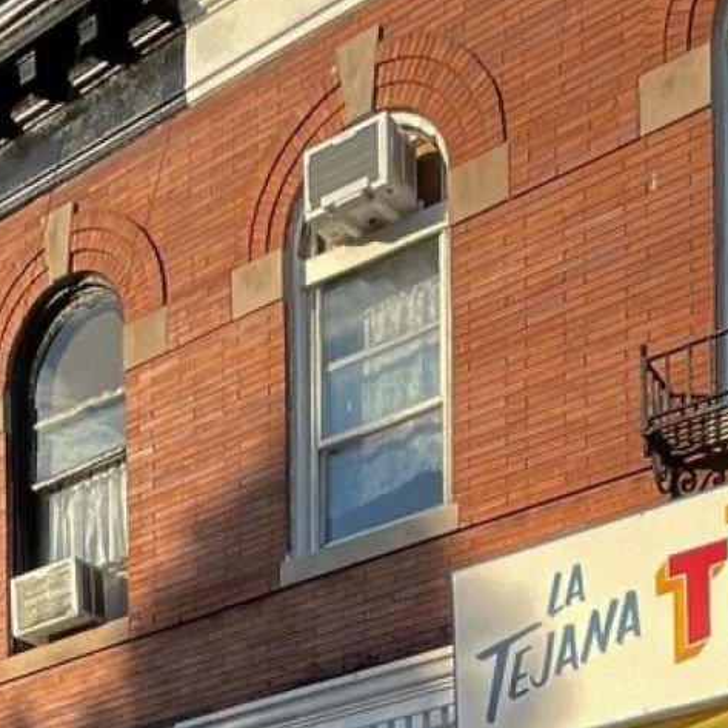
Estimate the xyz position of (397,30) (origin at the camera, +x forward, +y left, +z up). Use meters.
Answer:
(11.56, -0.16, 1.57)

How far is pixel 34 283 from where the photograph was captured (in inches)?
536

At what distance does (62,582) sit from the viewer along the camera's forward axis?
1282 cm

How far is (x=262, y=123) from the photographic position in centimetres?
1219

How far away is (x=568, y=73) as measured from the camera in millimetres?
10584

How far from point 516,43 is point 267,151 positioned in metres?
1.71

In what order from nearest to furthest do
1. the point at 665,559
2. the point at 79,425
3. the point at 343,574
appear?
the point at 665,559, the point at 343,574, the point at 79,425

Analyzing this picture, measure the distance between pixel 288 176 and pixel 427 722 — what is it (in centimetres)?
290

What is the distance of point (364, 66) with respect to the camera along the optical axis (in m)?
11.7

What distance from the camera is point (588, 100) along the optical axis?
1047 cm

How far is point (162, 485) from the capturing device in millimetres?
12500

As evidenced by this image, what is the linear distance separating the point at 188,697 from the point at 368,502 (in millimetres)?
1401

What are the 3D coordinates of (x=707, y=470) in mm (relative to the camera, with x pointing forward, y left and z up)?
(9604, -1334, -413)

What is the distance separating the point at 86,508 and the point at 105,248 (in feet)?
4.65

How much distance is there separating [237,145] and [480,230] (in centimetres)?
189

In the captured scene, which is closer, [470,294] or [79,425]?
[470,294]

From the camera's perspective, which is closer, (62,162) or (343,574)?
(343,574)

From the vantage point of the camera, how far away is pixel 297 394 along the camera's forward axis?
11.9m

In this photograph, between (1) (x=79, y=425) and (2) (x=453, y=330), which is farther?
(1) (x=79, y=425)

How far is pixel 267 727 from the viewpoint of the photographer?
11470mm

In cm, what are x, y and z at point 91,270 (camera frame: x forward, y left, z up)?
(1323, 147, 51)

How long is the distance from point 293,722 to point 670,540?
8.43 feet

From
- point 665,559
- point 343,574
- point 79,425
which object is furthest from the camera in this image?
point 79,425
